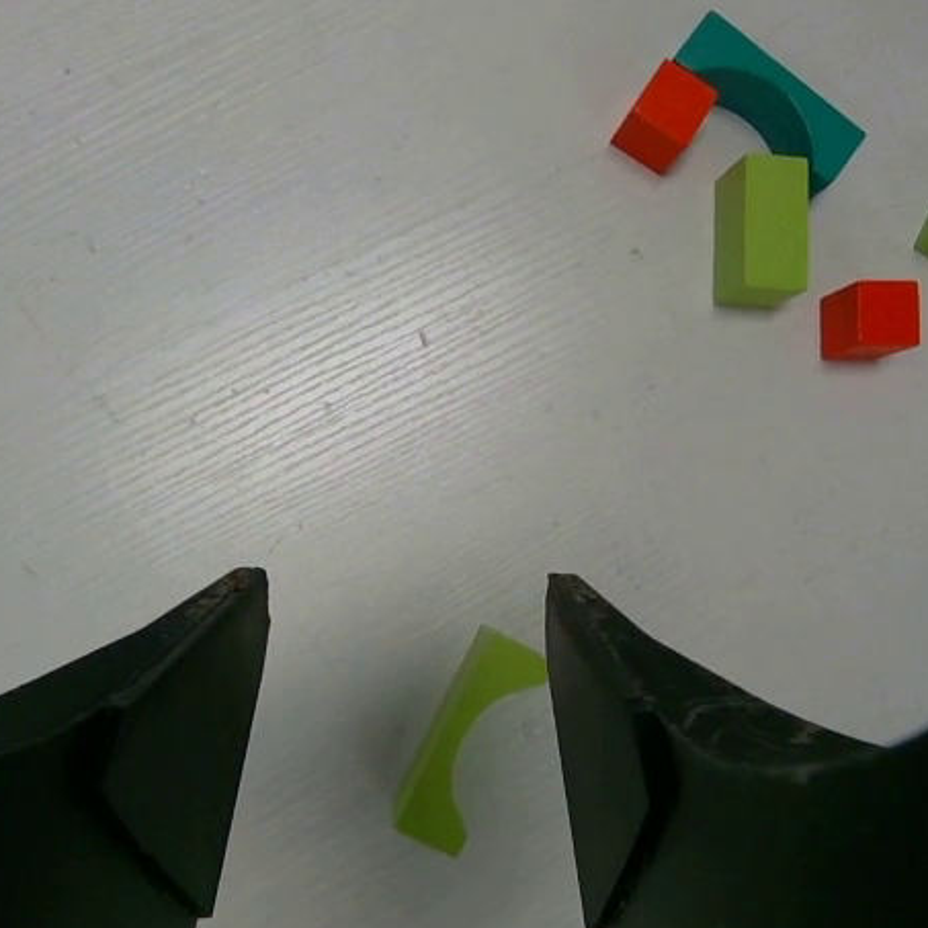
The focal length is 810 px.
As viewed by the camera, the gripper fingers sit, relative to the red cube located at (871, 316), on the left.
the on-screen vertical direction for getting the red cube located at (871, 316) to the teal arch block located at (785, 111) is up
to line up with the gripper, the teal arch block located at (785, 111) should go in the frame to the left.
